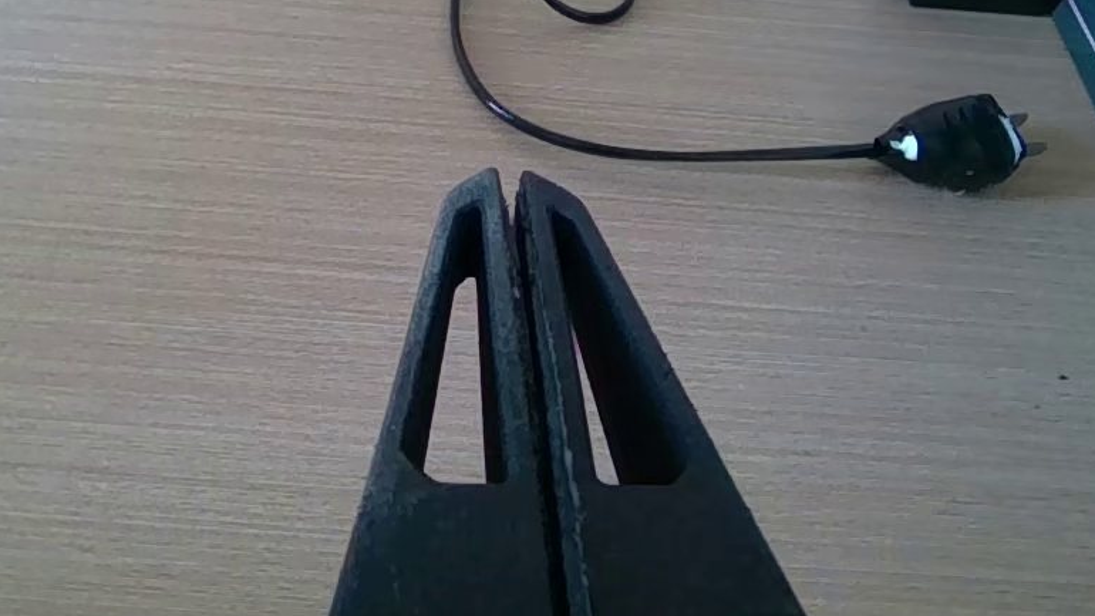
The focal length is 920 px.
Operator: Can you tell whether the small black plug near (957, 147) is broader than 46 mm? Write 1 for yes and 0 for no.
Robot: 0
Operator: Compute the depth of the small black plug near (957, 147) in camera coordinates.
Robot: 290 mm
